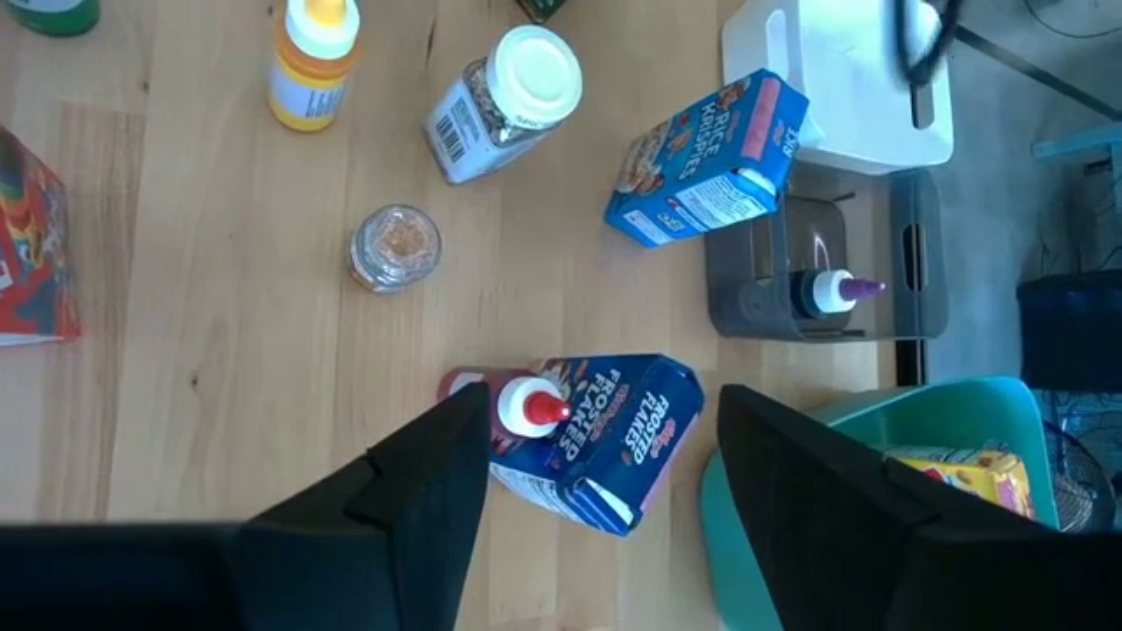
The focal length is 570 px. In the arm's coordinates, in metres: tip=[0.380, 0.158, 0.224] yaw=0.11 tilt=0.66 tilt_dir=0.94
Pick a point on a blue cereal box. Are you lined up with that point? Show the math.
Blue cereal box: at (612, 437)
Going straight down, the gripper lands at: (380, 388)
Offset right in the picture ≈ 0.076 m
Offset up in the picture ≈ -0.019 m
Picture right, in the arm's axes = (cos(yaw), sin(yaw)) = (cos(0.11), sin(0.11)) = (0.994, 0.110)
Picture up, in the arm's axes = (-sin(yaw), cos(yaw)) = (-0.110, 0.994)
Move = offset right × picture right + offset up × picture up = 0.076 × (0.994, 0.110) + (-0.019) × (-0.110, 0.994) = (0.078, -0.011) m
Goal = tip + move = (0.380, 0.158) + (0.078, -0.011) = (0.458, 0.147) m
Length of the move = √(0.078² + (-0.011)²) = 0.079 m
Lined up (within 0.02 m)? 0.079 ≥ 0.02, so no
